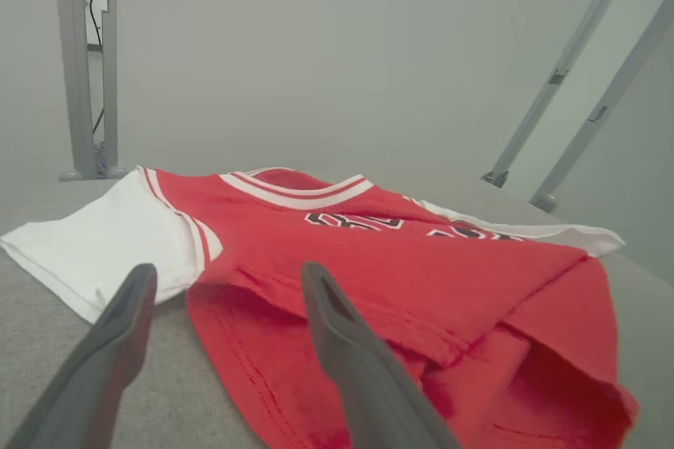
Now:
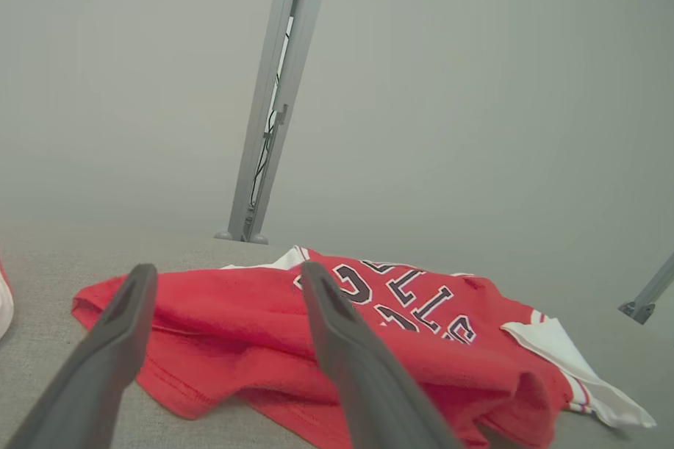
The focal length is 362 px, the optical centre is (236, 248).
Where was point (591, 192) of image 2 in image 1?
[454, 67]
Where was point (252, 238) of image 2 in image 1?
[109, 172]
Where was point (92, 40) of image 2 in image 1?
out of view
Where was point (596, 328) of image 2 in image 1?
[476, 207]
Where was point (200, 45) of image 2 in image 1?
out of view
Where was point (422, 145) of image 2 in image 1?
[285, 28]
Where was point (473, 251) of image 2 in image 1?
[351, 146]
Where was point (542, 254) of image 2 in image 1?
[414, 139]
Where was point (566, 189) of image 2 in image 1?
[432, 66]
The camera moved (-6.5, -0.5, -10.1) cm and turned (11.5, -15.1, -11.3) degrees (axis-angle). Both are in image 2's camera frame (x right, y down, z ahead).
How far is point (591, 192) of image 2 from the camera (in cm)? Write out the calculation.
In image 1: (454, 67)
Lens distortion: too large to triangulate
Depth by eye: about 73.0 cm
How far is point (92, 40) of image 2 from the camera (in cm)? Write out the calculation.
In image 1: out of view, so can't triangulate
Depth by eye: about 55.1 cm
